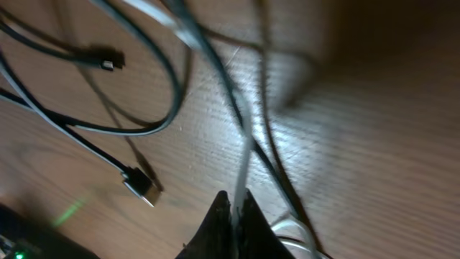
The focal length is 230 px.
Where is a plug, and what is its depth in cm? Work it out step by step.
Location: (138, 182)
Edge pixels: (125, 171), (157, 199)
Span in pixels = √((157 - 125)² + (199 - 171)²) = 43 px
Physical span ≈ 3.4 cm
Depth = focal length · physical span / span in pixels = 230 · 3.4 / 43 = 18.2 cm
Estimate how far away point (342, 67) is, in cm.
9.1
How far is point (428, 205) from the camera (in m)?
0.11
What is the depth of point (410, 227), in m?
0.12
